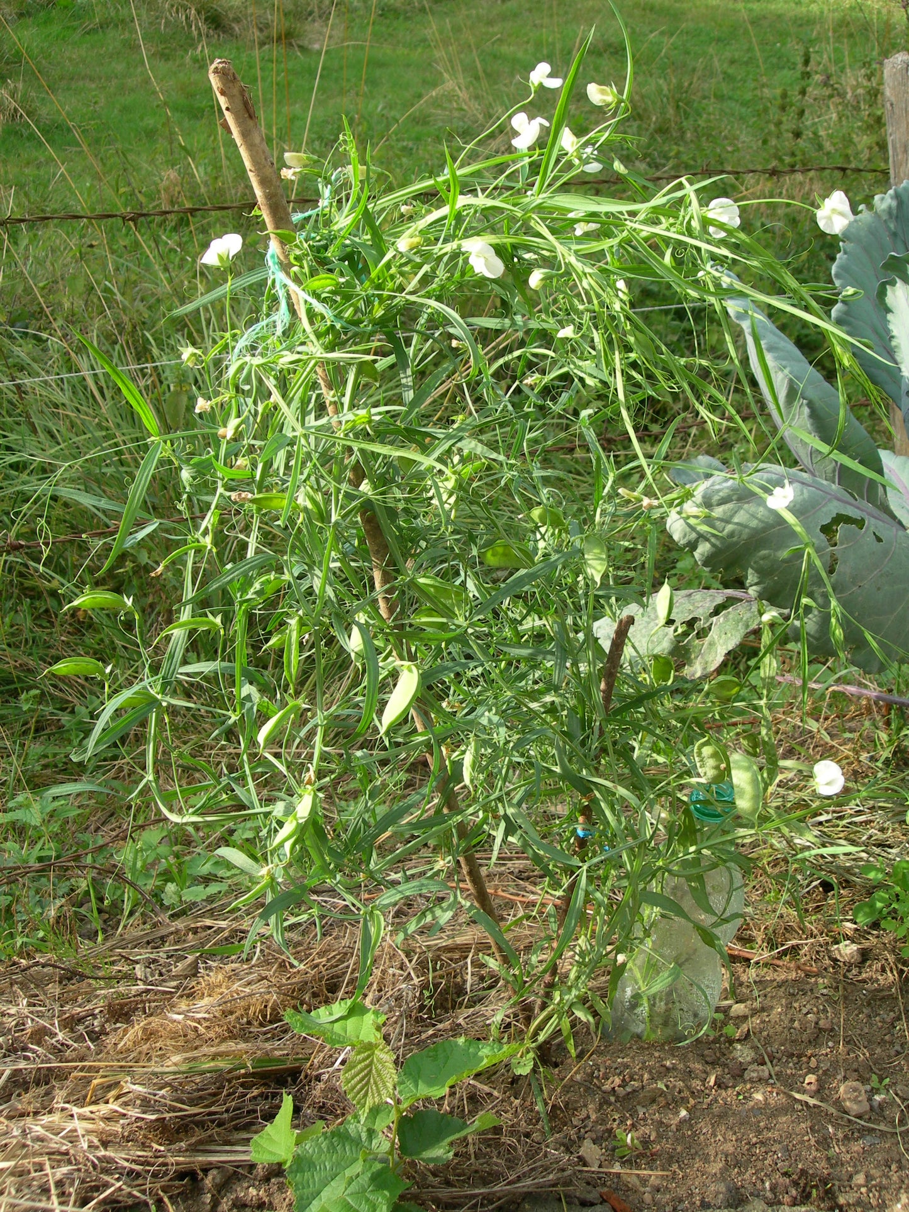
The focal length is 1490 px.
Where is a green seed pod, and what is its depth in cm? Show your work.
Position in the image: (747, 785)
Edges: (741, 753), (753, 821)
Size in the image = sqrt((753 - 741)^2 + (821 - 753)^2) = 69 px
True size: about 4.6 cm
Depth = focal length * true size / size in the image = 1490 * 4.6 / 69 = 99.3 cm
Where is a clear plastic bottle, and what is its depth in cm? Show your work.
Position in the image: (677, 948)
Edges: (648, 1038), (731, 785)
Size in the image = sqrt((731 - 648)^2 + (1038 - 785)^2) = 266 px
True size: about 22.2 cm
Depth = focal length * true size / size in the image = 1490 * 22.2 / 266 = 124.4 cm
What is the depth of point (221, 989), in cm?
130.5
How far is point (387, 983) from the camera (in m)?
1.297
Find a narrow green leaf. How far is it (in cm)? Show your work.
Position in the image: (134, 502)
Edges: (102, 575), (159, 441)
Size in the image = sqrt((159 - 102)^2 + (575 - 441)^2) = 146 px
True size: about 8.6 cm
Depth = focal length * true size / size in the image = 1490 * 8.6 / 146 = 87.8 cm
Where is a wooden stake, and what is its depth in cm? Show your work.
Position in the image: (372, 526)
Edges: (221, 60), (506, 963)
Size in the image = sqrt((506 - 221)^2 + (963 - 60)^2) = 947 px
True size: about 61.8 cm
Depth = focal length * true size / size in the image = 1490 * 61.8 / 947 = 97.2 cm
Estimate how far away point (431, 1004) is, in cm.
127.7
